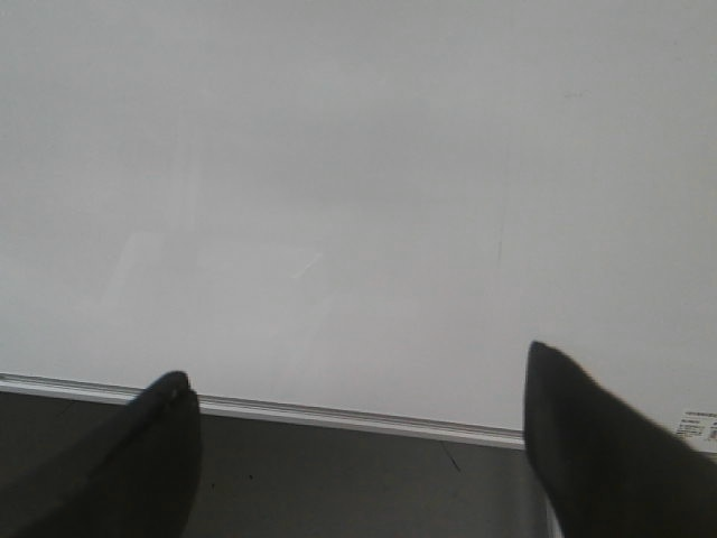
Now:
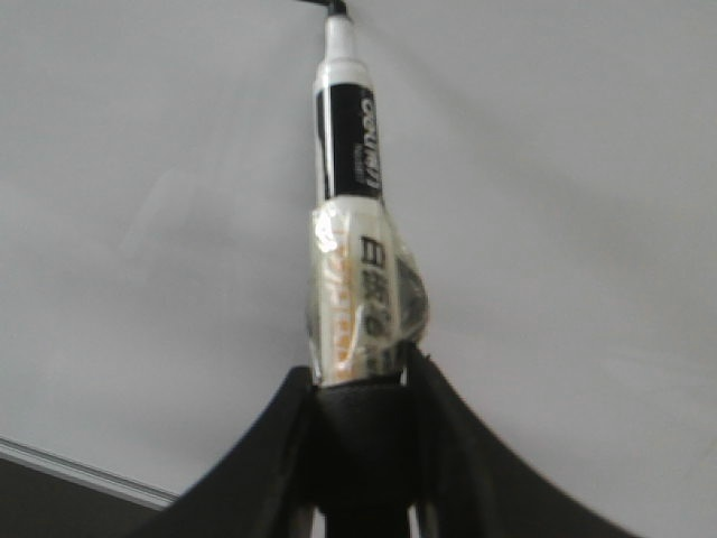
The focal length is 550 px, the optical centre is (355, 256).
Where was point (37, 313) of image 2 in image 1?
[84, 263]
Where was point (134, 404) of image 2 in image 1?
[155, 317]
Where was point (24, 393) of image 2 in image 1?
[76, 333]
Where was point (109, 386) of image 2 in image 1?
[137, 307]
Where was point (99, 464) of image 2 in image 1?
[133, 382]
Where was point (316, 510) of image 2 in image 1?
on the gripper
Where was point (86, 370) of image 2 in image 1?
[120, 299]
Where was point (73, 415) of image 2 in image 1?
[113, 341]
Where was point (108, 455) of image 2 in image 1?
[140, 371]
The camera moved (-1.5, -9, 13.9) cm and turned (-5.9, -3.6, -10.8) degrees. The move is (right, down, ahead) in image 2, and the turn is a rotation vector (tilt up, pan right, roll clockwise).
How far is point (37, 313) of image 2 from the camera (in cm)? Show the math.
In image 1: (84, 263)
Lens distortion: small
Corrected for the turn = (84, 263) rotated by (5.9, 3.6, 10.8) degrees = (132, 160)
Parallax in y = 160 - 313 = -153 px
Pixels from centre = 160 - 256 = -96 px
Depth = (focal length × move down - pixels from centre × move ahead) / parallax = (550 × (-9) - (-96) × 13.9) / (-153) = (-4950 - (-1334.4)) / (-153) = -3615.6 / (-153) = 23.6 cm
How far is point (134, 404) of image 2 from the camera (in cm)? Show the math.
In image 1: (155, 317)
Lens distortion: small
Corrected for the turn = (155, 317) rotated by (5.9, 3.6, 10.8) degrees = (191, 225)
Parallax in y = 225 - 404 = -179 px
Pixels from centre = 225 - 256 = -31 px
Depth = (focal length × move down - pixels from centre × move ahead) / parallax = (550 × (-9) - (-31) × 13.9) / (-179) = (-4950 - (-430.9)) / (-179) = -4519.1 / (-179) = 25.2 cm
